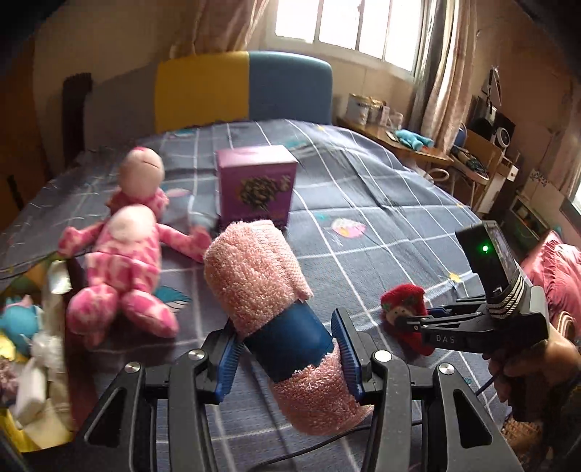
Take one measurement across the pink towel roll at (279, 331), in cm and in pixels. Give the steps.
Actual span ≈ 3.6 cm
Opposite edges: (248, 350), (314, 312)
Apparent span = sqrt((314 - 248)^2 + (350 - 312)^2) = 76 px
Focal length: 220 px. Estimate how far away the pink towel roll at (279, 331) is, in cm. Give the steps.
Distance = focal length * actual span / apparent span = 220 * 3.6 / 76 = 10.4 cm
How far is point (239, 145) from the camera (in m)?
0.580
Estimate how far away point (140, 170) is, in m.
0.233
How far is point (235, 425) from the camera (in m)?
0.151
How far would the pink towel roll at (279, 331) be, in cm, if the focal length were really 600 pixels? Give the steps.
Distance = focal length * actual span / apparent span = 600 * 3.6 / 76 = 28.4 cm
